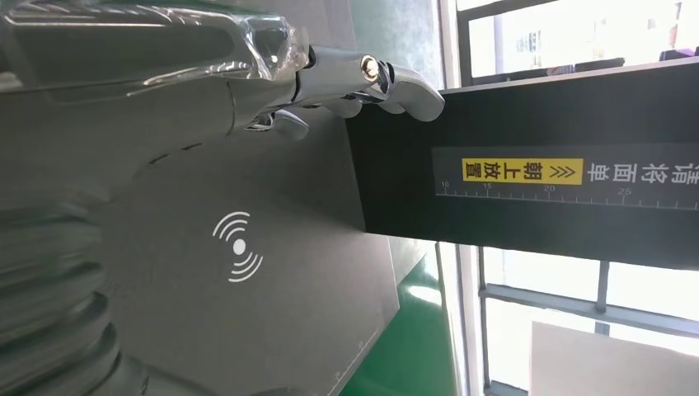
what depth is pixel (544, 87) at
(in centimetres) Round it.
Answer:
26 centimetres.
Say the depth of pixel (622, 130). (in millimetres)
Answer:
242 millimetres.
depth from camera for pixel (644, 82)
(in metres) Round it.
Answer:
0.23 metres.
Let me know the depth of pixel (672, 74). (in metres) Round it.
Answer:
0.22 metres.
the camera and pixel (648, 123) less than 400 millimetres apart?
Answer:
Yes.
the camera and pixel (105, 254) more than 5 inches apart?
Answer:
Yes.
